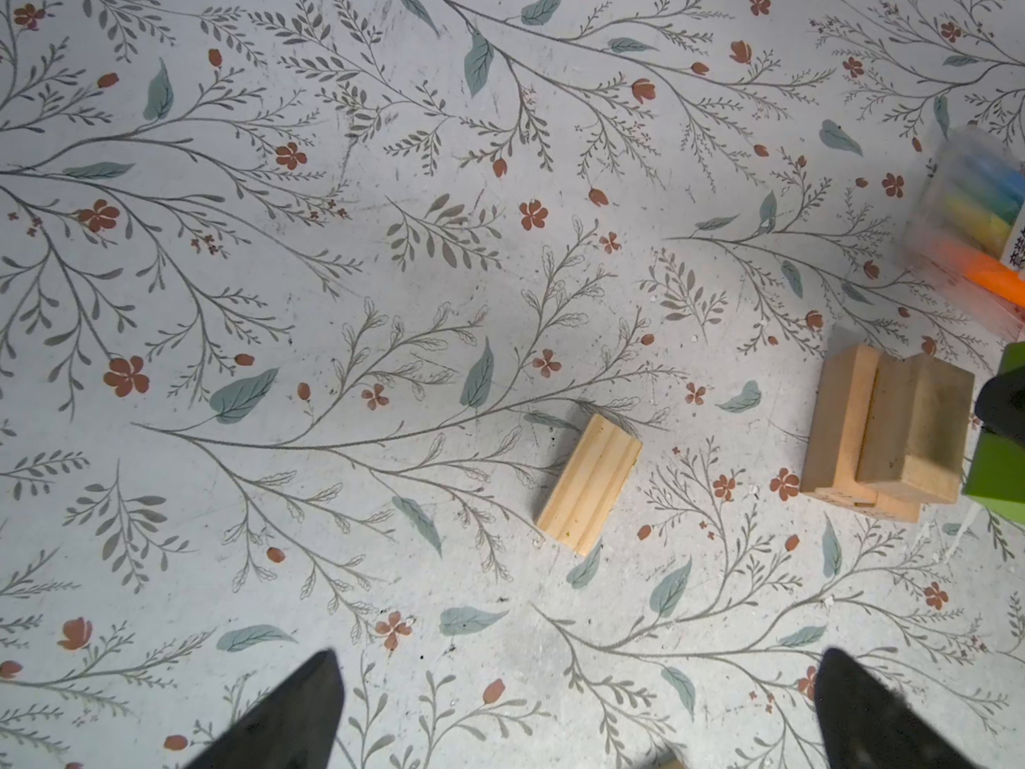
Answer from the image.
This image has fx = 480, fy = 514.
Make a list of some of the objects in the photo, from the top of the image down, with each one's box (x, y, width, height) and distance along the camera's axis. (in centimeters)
- wooden block: [800, 345, 120, 177], 25.2 cm
- wooden block: [856, 353, 119, 151], 21.8 cm
- wooden block: [537, 414, 105, 141], 23.1 cm

